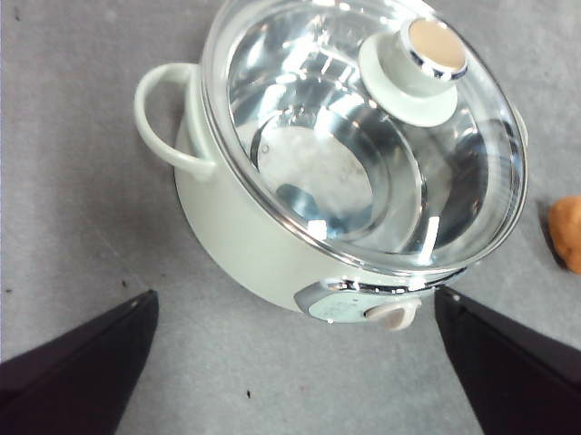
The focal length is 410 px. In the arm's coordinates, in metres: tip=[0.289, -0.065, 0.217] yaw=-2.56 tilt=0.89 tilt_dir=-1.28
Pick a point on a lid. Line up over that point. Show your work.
Lid: pixel (358, 118)
Spot straight below the gripper: (204, 376)
Gap right in the image ~ 0.110 m
Gap up in the image ~ 0.223 m
Image right, in the arm's axes = (cos(yaw), sin(yaw)) = (cos(-2.56), sin(-2.56)) = (-0.836, -0.549)
Image up, in the arm's axes = (-sin(yaw), cos(yaw)) = (0.549, -0.836)
Move = gap right * image right + gap up * image up = 0.110 * (-0.836, -0.549) + 0.223 * (0.549, -0.836) = (0.030, -0.247) m
New position = tip + move = (0.289, -0.065) + (0.030, -0.247) = (0.319, -0.312) m
Distance to move = sqrt(0.030**2 + (-0.247)**2) = 0.249 m
Lined up before moving (within 0.02 m)? 0.249 >= 0.02, so no
